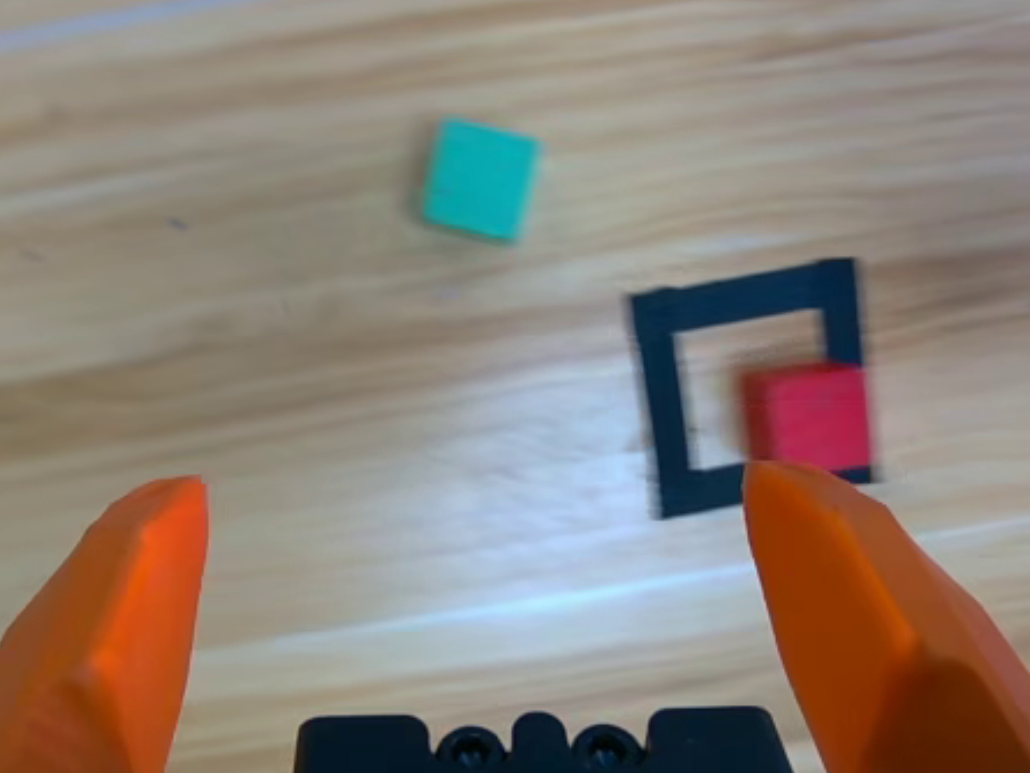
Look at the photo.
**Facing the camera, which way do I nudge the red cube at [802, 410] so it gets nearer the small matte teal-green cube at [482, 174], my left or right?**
right

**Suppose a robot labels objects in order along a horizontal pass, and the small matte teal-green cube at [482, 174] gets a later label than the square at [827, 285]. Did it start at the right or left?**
right

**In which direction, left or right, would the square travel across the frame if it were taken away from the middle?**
right

